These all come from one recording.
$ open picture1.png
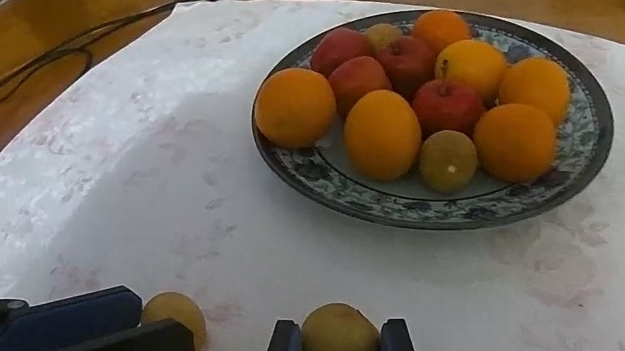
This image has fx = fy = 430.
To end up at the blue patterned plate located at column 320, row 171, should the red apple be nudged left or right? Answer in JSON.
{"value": "left"}
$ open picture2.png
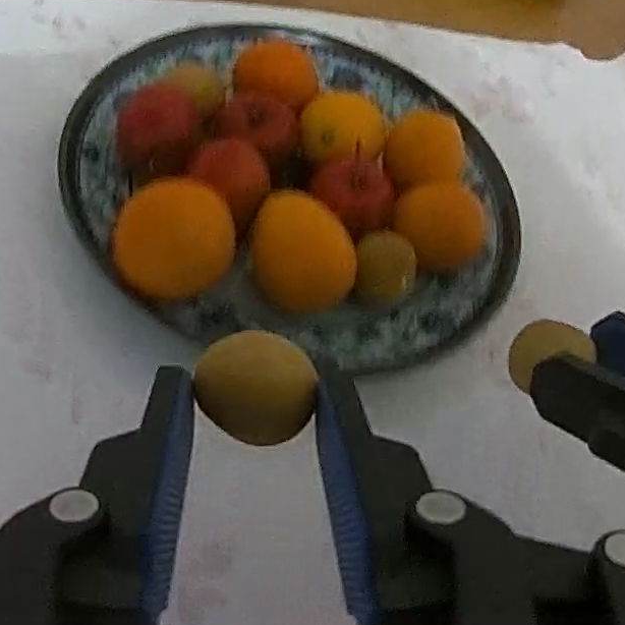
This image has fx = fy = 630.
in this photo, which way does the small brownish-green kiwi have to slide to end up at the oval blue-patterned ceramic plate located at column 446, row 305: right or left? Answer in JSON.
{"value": "right"}
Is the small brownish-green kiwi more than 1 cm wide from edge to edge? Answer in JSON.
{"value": true}
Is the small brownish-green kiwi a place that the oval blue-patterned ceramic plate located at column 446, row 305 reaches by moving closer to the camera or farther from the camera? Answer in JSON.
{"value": "closer"}
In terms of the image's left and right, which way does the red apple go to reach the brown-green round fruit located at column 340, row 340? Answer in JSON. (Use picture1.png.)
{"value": "left"}
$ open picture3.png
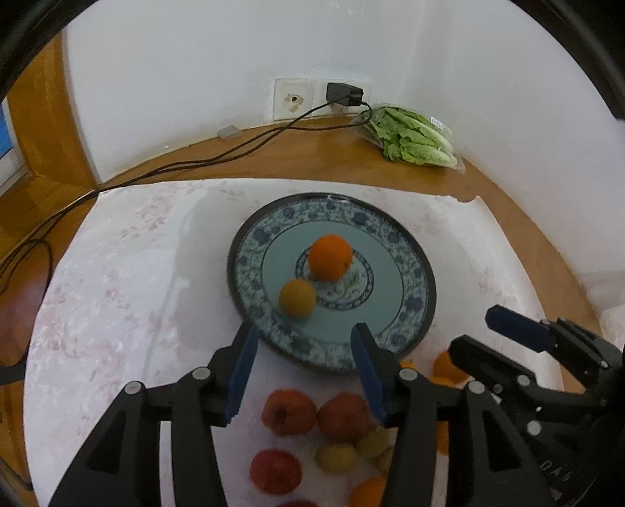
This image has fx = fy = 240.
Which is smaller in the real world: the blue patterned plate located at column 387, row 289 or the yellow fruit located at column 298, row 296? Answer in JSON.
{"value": "yellow fruit"}
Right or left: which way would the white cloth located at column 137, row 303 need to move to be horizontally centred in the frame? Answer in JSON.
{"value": "right"}
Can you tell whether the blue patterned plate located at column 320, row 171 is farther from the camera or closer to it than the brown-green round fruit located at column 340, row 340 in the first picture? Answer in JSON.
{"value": "farther"}
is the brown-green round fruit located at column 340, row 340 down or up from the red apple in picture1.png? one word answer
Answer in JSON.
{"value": "down"}
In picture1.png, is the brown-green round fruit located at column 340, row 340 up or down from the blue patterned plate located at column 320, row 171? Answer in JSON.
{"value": "down"}
